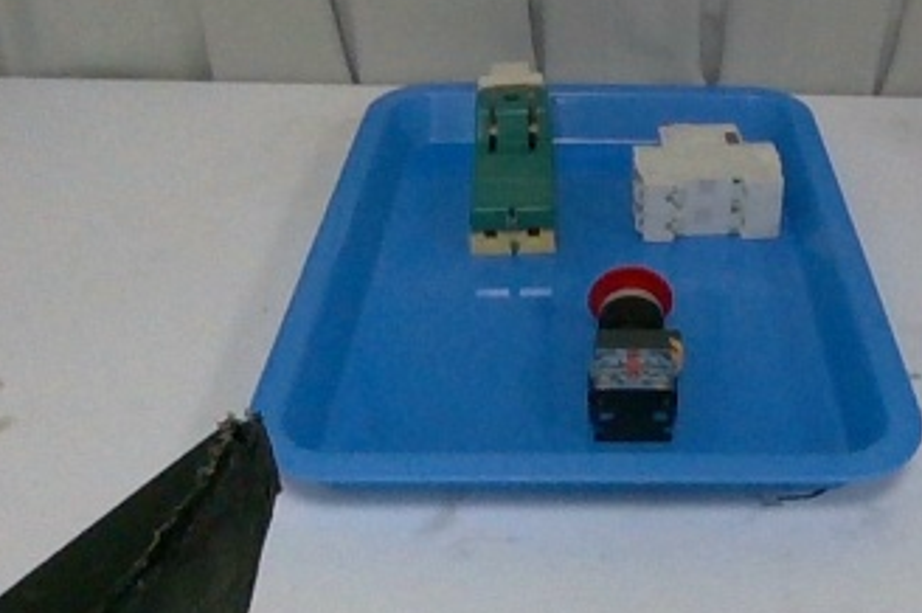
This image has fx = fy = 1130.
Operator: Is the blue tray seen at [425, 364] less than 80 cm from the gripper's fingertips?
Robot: yes
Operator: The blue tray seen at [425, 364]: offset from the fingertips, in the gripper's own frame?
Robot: left 9.3 cm; down 25.6 cm; forward 33.2 cm
